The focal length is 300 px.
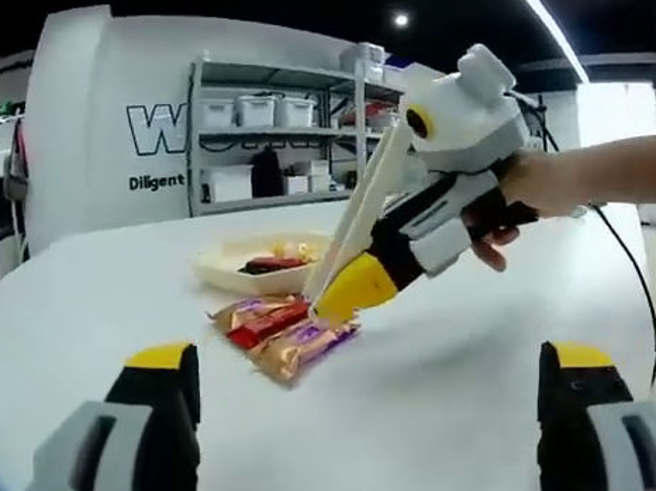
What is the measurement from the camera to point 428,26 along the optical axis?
299.5 cm

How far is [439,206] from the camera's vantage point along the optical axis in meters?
0.169

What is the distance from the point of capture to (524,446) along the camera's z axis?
99 millimetres

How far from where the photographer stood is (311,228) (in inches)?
28.17

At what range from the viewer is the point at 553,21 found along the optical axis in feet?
5.720

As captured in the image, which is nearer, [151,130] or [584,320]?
[584,320]

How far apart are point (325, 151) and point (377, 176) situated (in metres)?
3.075

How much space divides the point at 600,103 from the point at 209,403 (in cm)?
554.2

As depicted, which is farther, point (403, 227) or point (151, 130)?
point (151, 130)

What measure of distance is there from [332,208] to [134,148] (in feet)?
6.973

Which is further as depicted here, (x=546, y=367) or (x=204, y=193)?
(x=204, y=193)

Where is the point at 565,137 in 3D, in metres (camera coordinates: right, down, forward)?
(3.955, -1.766, 3.583)

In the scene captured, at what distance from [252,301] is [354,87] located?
3.054 metres

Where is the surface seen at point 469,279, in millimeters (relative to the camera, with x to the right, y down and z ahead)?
(168, 44, 329)

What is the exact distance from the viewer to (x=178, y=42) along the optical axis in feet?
6.800

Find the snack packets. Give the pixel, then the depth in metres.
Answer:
(280, 332), 0.212 metres

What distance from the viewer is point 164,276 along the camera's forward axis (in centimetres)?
40.1

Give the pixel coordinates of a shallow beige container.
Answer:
(225, 262)

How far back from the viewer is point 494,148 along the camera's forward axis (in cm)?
15.8
